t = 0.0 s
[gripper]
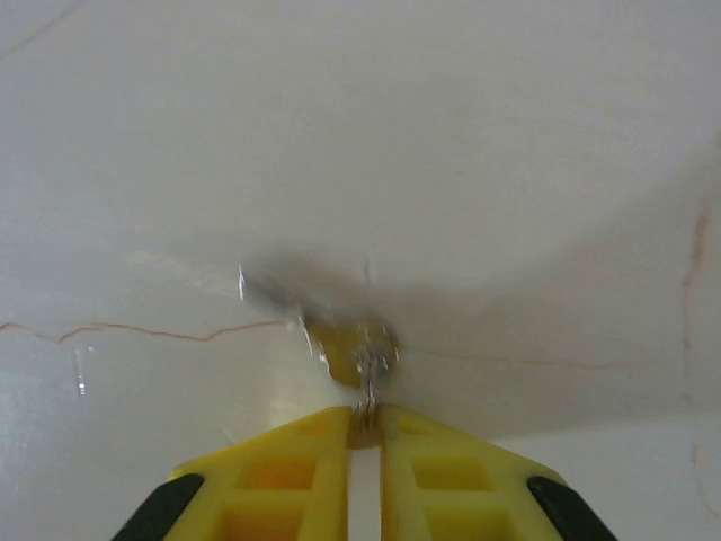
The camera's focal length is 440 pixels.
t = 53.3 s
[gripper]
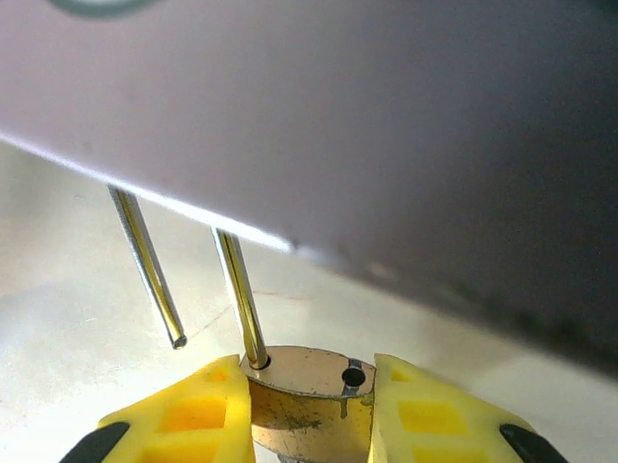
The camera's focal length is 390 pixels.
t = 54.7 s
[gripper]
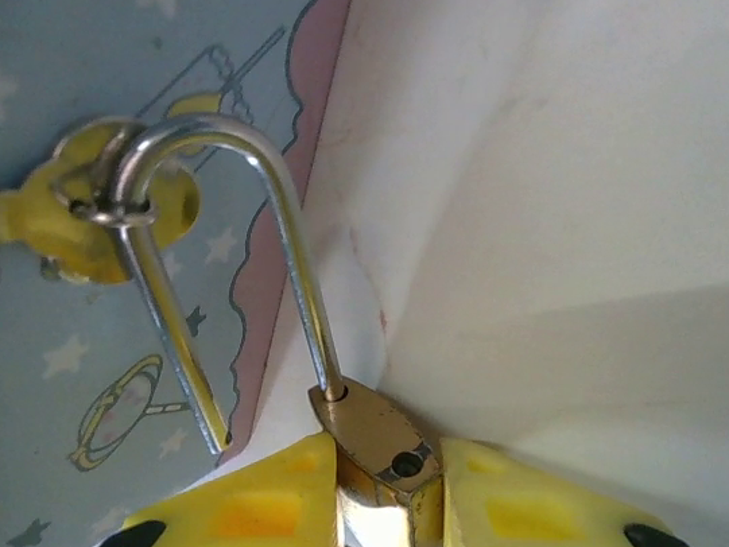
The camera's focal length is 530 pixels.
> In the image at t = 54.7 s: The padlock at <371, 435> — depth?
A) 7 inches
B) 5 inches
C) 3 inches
C
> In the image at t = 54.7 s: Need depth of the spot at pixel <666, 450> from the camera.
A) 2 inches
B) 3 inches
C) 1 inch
B
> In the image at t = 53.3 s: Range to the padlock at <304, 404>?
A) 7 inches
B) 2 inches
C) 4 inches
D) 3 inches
D
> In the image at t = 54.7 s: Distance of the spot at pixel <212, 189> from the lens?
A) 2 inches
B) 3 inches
B
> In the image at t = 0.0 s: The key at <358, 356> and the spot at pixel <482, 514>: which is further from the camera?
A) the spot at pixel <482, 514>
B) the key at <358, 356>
B
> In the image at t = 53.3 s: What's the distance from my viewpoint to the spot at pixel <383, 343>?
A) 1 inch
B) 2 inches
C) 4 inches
C
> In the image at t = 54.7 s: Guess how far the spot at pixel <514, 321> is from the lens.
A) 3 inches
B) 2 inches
A
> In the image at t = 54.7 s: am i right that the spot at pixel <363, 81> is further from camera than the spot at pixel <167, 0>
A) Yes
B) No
A
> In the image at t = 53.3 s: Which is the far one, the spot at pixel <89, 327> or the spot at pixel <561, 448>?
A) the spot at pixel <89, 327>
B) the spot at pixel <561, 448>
A
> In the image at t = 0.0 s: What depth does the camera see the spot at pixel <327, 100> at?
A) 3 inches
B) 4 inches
A
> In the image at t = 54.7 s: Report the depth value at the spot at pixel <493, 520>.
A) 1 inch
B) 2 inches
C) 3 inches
C
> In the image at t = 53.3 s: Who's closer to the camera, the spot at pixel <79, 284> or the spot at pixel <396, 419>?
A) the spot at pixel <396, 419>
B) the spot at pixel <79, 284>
A
